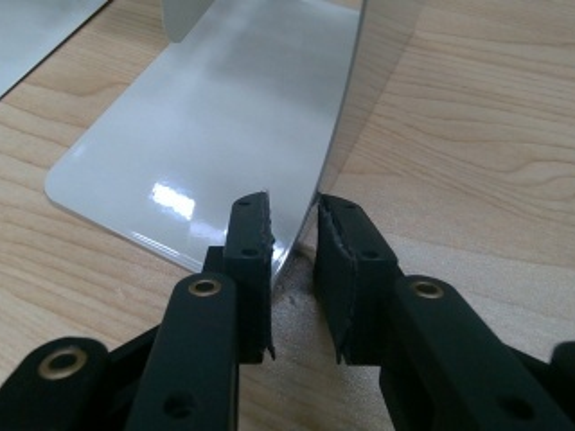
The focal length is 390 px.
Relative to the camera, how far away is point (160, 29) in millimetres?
168

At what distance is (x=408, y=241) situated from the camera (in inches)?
4.64

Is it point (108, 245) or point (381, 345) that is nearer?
point (381, 345)

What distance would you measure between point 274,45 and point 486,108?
3.37 inches

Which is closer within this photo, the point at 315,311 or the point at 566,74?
the point at 315,311

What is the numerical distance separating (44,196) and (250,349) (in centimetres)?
9.3

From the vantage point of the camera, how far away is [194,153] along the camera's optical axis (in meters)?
0.13

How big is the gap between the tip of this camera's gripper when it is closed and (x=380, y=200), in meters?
0.03

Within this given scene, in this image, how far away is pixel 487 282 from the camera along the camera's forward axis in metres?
0.11

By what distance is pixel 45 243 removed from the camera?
0.11m

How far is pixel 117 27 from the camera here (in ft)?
0.55

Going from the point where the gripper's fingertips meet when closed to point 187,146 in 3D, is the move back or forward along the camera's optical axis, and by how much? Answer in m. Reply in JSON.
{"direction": "forward", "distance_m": 0.021}

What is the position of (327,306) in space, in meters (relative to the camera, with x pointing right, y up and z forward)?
(0.009, -0.021, 0.090)

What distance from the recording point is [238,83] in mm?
150

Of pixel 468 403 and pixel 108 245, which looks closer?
pixel 468 403

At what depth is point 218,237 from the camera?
4.56 inches

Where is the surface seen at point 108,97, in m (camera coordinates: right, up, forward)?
(-0.069, 0.046, 0.146)

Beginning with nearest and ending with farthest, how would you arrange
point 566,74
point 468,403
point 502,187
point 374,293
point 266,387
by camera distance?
point 468,403 < point 374,293 < point 266,387 < point 502,187 < point 566,74

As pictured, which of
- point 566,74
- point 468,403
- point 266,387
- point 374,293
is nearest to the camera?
point 468,403

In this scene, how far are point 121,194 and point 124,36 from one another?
3.36 inches

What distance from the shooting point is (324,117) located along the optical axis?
0.14m

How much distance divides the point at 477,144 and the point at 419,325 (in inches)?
3.85

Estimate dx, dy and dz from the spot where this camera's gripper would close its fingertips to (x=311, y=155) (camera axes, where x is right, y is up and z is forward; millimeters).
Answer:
(7, 29, 20)

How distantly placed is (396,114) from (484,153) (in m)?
0.03

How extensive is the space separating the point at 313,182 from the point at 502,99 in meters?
0.08

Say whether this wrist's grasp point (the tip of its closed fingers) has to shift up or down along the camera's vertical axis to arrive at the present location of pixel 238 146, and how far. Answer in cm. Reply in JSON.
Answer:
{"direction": "up", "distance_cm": 3.2}

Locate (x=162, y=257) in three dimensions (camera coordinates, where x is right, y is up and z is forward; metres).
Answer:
(-0.037, -0.012, 0.113)
